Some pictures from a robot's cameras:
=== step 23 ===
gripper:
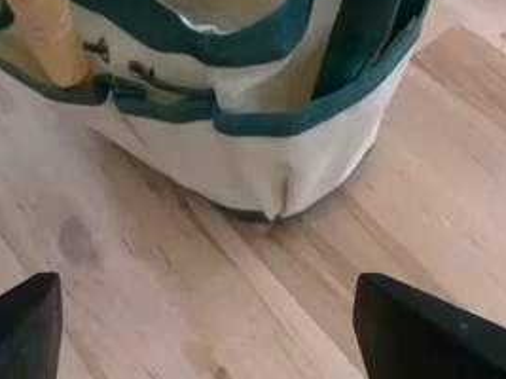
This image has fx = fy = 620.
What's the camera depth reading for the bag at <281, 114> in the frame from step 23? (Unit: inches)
8.4
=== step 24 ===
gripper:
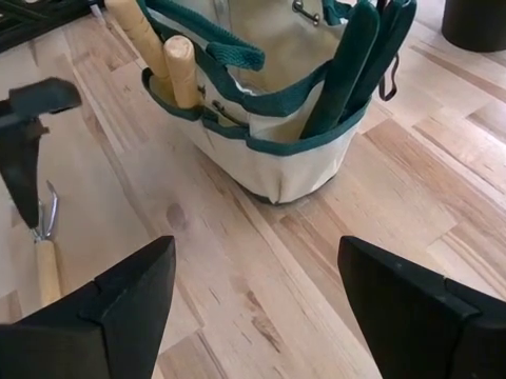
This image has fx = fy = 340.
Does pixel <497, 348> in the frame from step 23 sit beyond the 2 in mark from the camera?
Yes.
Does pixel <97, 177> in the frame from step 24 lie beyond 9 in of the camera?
Yes.
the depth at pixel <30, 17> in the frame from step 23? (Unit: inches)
7.0
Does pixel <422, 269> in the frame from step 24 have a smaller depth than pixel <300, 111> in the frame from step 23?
Yes.
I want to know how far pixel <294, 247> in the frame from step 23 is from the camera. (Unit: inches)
11.8
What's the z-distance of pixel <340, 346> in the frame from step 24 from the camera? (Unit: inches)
9.8
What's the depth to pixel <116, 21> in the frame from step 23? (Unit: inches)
7.9
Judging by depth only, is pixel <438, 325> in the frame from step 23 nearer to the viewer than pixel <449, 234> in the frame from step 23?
Yes.
